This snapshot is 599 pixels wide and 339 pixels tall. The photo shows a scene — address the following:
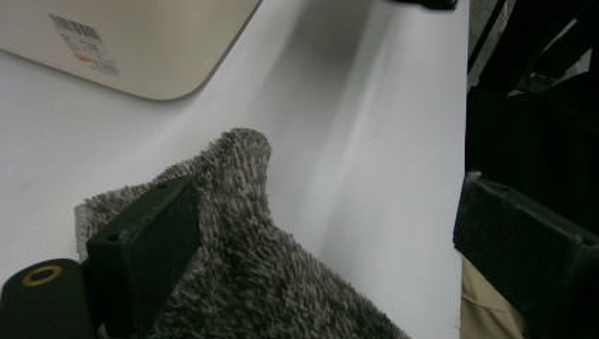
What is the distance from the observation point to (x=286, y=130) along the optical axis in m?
0.21

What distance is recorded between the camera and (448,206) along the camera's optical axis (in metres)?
0.20

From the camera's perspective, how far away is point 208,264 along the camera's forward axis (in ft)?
0.33

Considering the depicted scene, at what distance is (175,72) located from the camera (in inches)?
7.04

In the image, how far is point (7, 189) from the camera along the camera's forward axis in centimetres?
17.5

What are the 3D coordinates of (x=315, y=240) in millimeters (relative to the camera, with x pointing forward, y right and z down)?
(180, 9, 42)

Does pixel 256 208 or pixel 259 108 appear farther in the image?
pixel 259 108

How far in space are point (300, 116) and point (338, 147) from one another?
0.04 metres

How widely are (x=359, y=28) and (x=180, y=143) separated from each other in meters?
0.18

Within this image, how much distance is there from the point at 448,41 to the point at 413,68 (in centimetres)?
5.5

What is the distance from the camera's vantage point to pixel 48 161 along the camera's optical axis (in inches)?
7.27

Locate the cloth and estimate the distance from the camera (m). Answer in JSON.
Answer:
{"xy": [240, 239], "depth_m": 0.104}

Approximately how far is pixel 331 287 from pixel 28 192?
7.18 inches

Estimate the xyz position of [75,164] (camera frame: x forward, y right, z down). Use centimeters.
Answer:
(18.6, -13.7, -0.3)

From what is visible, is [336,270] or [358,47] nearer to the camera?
[336,270]

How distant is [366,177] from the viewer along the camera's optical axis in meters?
0.20

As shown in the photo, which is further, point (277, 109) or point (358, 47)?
point (358, 47)

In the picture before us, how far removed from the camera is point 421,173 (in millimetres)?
210

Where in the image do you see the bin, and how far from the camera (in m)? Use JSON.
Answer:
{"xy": [141, 43], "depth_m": 0.152}
